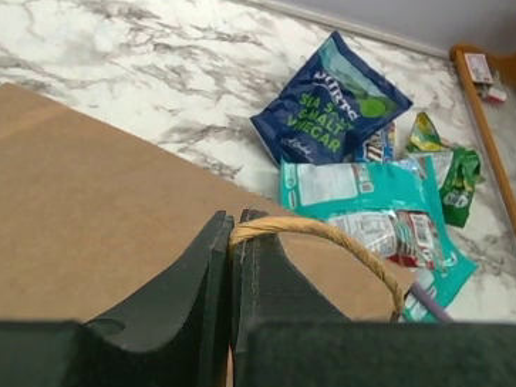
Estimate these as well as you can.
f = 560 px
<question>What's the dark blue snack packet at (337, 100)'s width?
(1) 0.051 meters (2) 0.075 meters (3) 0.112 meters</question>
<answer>(3) 0.112 meters</answer>
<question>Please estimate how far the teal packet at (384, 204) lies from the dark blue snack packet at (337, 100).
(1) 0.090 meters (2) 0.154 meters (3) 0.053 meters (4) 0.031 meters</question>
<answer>(2) 0.154 meters</answer>
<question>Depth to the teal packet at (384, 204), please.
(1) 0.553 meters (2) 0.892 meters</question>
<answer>(1) 0.553 meters</answer>
